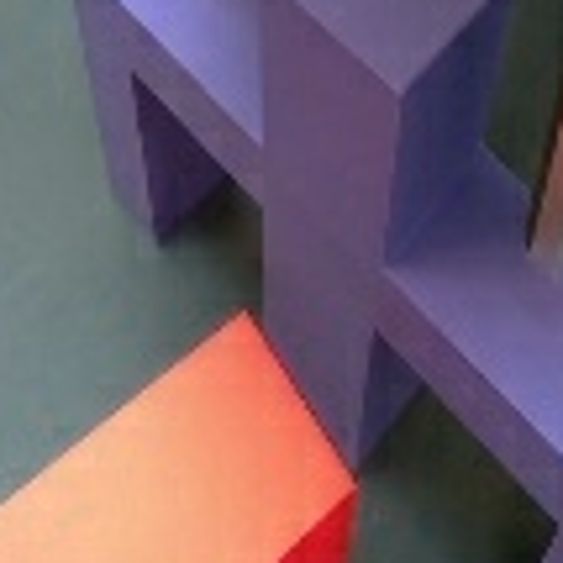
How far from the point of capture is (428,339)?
0.144 m

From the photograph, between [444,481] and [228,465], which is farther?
[444,481]

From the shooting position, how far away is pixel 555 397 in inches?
5.28

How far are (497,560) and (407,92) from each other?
106mm

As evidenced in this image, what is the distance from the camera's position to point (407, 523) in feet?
0.644

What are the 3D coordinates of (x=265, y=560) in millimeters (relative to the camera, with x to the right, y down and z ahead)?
(-2, 31, 123)

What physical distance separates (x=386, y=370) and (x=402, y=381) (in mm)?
15

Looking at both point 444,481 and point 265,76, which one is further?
point 444,481

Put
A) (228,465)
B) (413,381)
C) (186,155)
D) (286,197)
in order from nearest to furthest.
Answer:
1. (228,465)
2. (286,197)
3. (413,381)
4. (186,155)

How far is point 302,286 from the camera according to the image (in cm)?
17.2

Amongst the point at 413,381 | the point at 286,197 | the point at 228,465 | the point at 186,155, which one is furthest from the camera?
the point at 186,155

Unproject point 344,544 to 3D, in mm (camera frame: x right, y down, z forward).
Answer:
(11, 34, 142)

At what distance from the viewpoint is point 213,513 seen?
0.126 metres

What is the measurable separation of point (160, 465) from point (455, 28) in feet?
0.222

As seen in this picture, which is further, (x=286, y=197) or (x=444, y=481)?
(x=444, y=481)

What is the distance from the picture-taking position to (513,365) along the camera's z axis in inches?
5.38

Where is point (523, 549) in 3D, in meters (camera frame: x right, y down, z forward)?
(0.057, 0.048, 0.194)

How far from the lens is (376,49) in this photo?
12.1cm

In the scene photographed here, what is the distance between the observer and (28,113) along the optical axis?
25.0 centimetres

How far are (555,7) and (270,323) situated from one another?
0.101 m

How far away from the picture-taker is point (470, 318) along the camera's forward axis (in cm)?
14.1

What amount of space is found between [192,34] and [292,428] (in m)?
0.070

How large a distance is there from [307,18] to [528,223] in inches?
1.91
